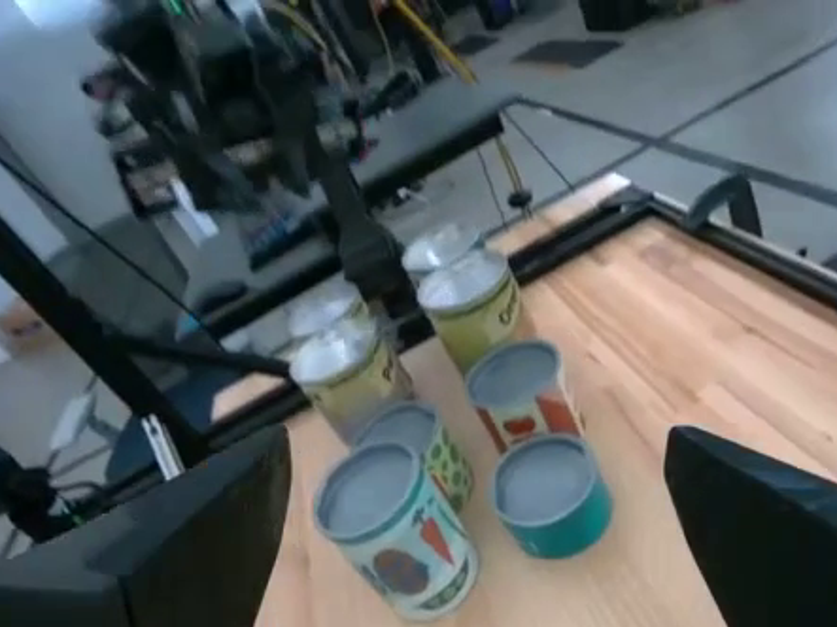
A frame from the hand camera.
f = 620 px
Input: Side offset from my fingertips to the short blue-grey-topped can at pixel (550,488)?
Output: 5.6cm to the right
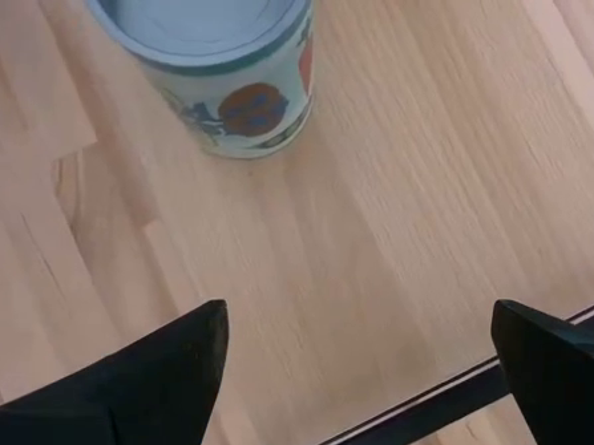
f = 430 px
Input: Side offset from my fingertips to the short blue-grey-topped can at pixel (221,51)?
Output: 3.8cm to the left
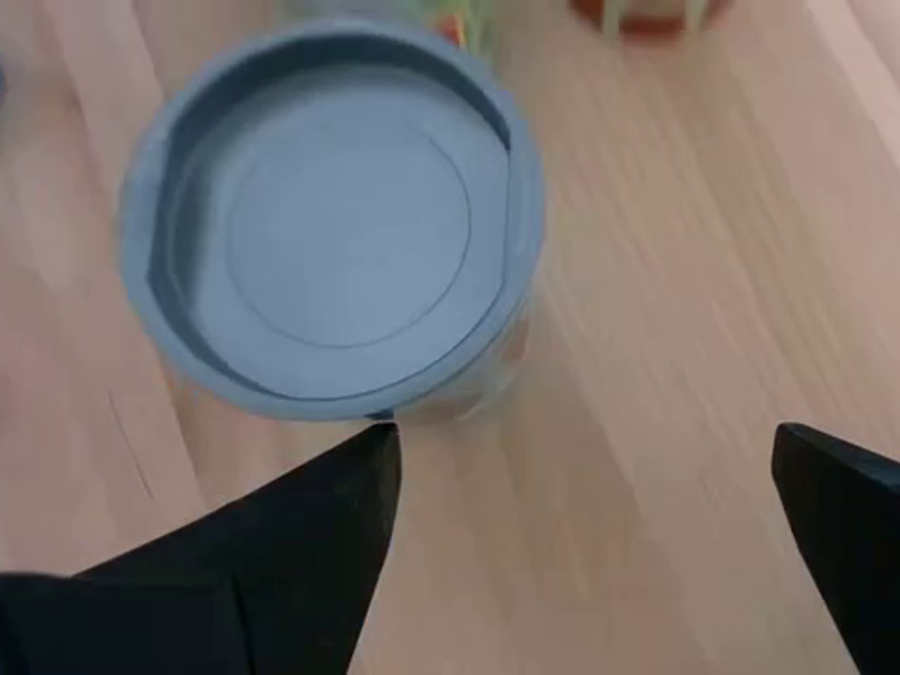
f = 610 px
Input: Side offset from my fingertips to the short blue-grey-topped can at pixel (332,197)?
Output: 4.4cm to the left
